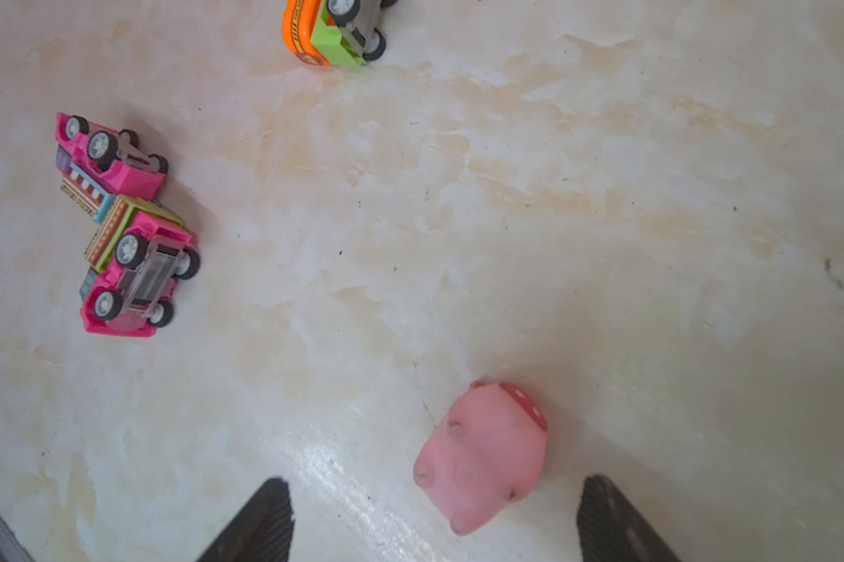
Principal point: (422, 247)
Q1. Roughly where is the soft pink plastic pig relative to the camera, in cm? Use x right, y down, z forward for the axes and give x, y, z.
A1. (1.4, 6.1, 13.5)

Q2. What is the 3D position of the pink truck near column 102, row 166 relative to the camera, given as x, y, z in cm with axes x right, y down, z forward?
A2. (-14.2, -2.8, 19.9)

